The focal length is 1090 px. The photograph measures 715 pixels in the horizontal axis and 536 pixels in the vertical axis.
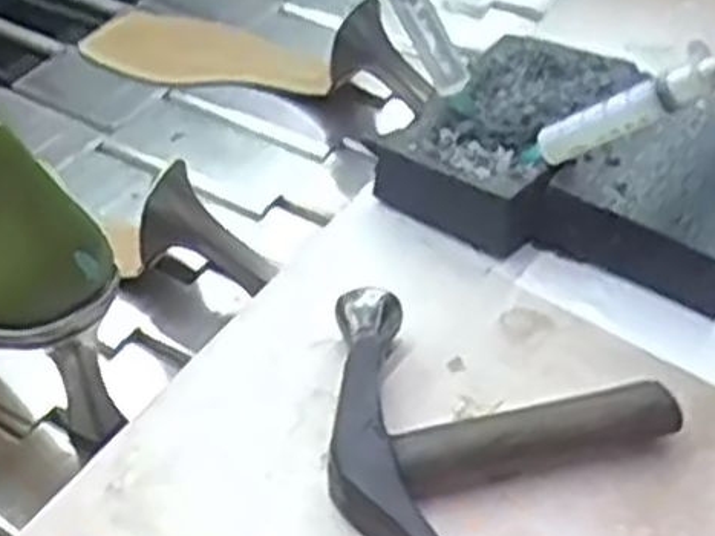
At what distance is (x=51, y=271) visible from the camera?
16.43 inches

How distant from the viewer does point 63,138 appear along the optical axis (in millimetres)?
688

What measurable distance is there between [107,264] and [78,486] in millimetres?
89

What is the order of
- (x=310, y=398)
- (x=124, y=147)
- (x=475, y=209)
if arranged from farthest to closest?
(x=124, y=147), (x=475, y=209), (x=310, y=398)

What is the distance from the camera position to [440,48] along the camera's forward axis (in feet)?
1.717

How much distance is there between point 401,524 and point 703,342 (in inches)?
6.81

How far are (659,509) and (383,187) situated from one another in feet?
0.651

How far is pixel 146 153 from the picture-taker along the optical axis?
67.2 cm

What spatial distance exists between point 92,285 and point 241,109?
0.296 meters

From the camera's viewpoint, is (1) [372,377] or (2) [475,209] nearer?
(1) [372,377]

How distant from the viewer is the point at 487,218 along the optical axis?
0.500 m

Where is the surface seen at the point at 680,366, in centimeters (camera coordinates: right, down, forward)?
(13.1, 4.1, 46.1)

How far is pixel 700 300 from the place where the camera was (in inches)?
19.00

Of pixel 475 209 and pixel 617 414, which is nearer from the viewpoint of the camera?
pixel 617 414

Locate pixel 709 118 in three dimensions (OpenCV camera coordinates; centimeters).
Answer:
(16.0, -6.7, 53.0)

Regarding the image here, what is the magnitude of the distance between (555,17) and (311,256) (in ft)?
0.990

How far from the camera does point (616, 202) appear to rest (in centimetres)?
48.9

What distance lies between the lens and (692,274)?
0.477m

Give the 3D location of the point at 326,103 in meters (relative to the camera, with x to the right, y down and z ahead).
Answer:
(-0.021, -0.104, 0.711)

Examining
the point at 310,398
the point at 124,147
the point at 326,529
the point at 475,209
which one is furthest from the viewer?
the point at 124,147

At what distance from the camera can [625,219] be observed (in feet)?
1.588

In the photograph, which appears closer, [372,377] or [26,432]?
[372,377]

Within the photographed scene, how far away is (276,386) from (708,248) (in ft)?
0.615
